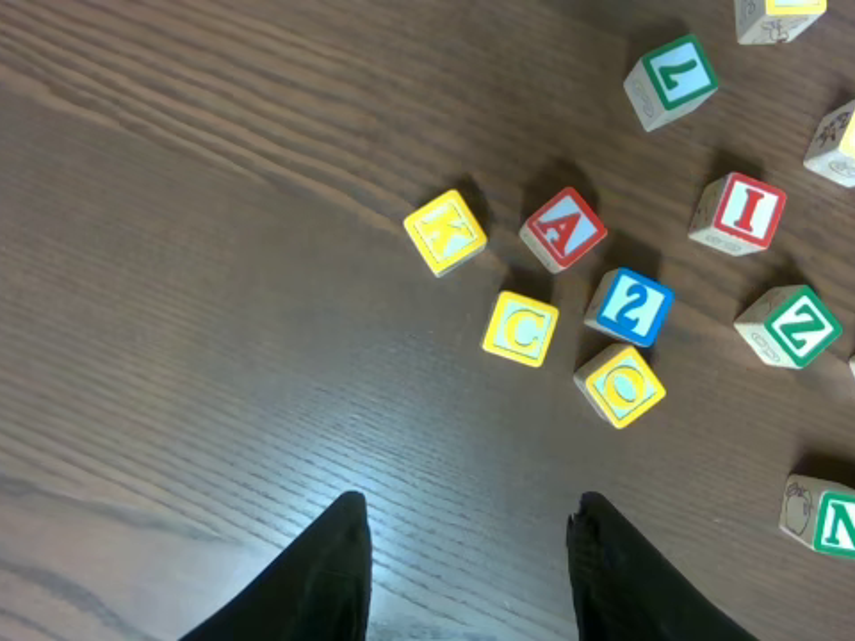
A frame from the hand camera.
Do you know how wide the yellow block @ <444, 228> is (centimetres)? 2.9 centimetres, roughly.
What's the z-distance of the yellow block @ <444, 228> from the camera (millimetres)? That's 273 millimetres.
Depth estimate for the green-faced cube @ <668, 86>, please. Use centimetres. 27.6 centimetres, roughly.
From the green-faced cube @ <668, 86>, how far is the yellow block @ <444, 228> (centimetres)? Roughly 12.8 centimetres in a straight line.
